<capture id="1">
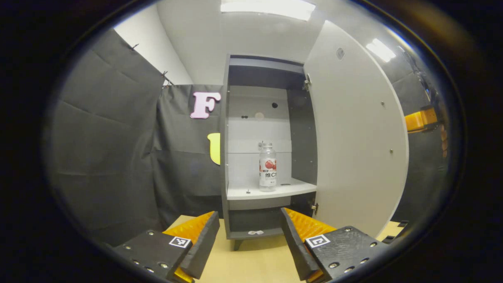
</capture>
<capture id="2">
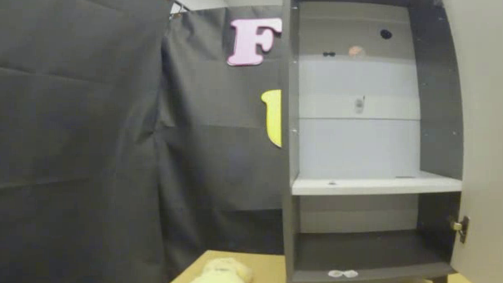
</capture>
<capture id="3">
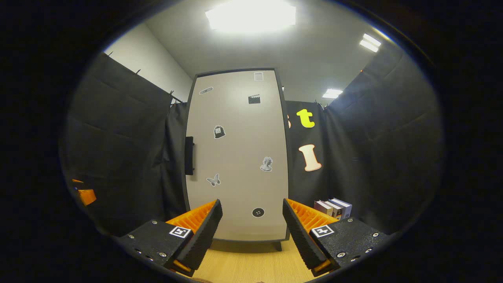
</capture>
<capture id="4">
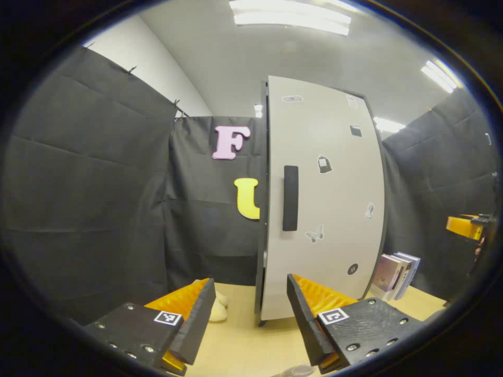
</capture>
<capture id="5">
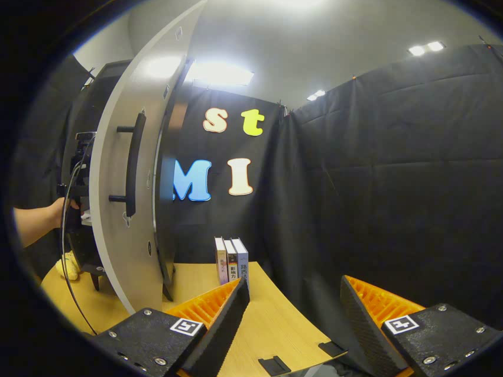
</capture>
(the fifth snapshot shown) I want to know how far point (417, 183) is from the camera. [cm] 39 cm
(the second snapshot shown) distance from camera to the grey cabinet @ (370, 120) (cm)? 71 cm
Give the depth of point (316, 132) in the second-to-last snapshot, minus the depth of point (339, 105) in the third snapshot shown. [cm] -63 cm
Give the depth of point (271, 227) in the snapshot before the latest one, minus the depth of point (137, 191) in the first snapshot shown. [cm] -25 cm
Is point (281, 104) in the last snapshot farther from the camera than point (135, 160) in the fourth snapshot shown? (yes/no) yes
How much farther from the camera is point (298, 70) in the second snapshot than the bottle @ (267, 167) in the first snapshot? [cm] 24 cm
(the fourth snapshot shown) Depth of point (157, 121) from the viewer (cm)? 100 cm
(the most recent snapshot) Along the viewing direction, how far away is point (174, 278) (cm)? 59 cm
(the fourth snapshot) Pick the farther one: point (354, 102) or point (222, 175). point (222, 175)
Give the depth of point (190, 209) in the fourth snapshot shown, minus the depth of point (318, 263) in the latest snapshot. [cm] 33 cm
